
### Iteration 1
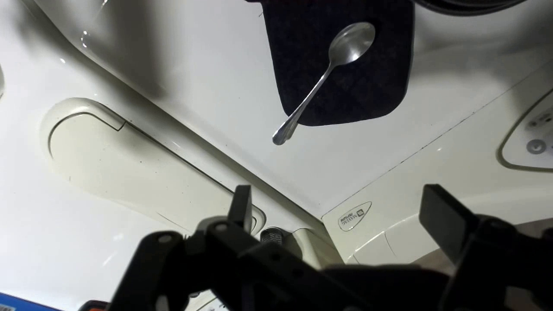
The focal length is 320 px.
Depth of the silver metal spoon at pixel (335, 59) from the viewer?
35.6 cm


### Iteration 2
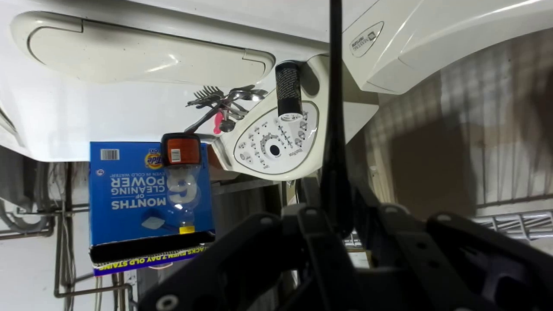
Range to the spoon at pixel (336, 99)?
15.7 cm

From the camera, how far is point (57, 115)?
58.8 cm

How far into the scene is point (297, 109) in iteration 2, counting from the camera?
49.5 cm

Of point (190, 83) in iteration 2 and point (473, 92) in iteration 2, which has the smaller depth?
point (190, 83) in iteration 2

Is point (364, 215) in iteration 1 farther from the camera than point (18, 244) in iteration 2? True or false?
false

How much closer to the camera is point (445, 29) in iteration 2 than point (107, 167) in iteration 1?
6.3 cm

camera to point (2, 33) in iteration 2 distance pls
35.9 cm

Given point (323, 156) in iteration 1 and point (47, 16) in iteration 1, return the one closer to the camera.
point (47, 16) in iteration 1

